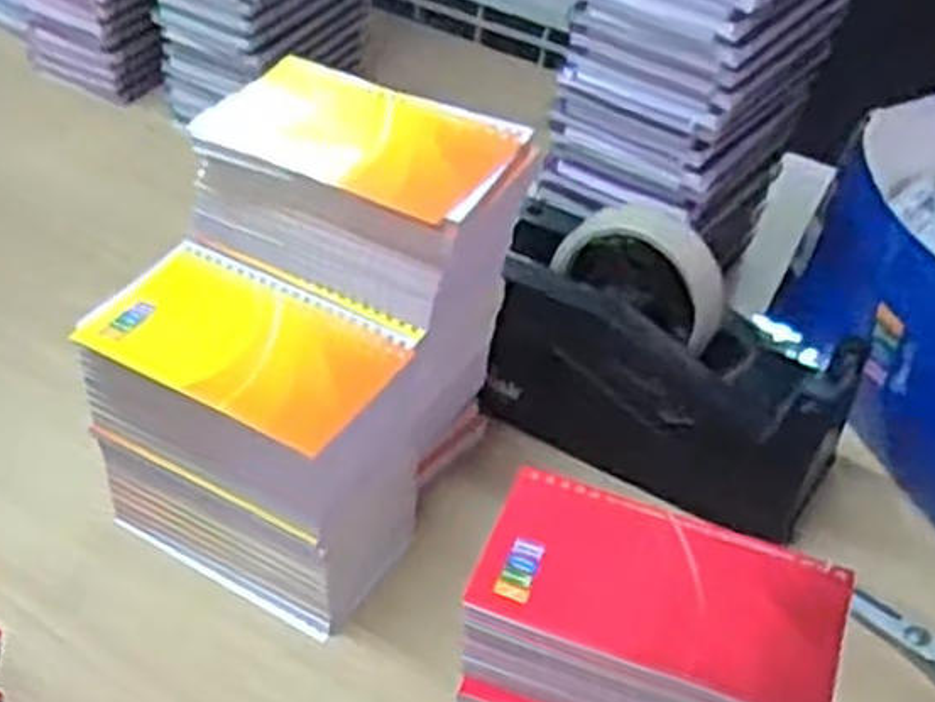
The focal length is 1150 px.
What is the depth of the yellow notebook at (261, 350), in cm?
50.0
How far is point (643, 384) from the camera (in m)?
0.526
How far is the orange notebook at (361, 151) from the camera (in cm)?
52.0
